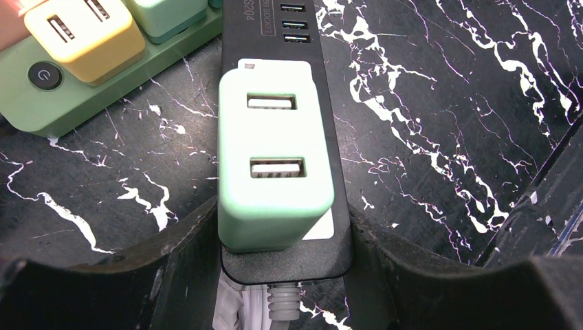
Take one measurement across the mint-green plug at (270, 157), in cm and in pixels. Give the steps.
Actual span ≈ 2.5 cm
Endpoints: (218, 157), (327, 157)
Span in the image = 327 - 218 = 109 px
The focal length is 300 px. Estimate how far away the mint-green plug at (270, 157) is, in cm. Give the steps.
Distance = focal length × actual span / span in the image = 300 × 2.5 / 109 = 6.9 cm
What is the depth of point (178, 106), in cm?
21.5
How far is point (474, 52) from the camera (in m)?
0.290
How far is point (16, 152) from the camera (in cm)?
18.8
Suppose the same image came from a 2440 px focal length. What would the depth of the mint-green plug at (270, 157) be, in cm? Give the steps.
Distance = focal length × actual span / span in the image = 2440 × 2.5 / 109 = 56.0 cm
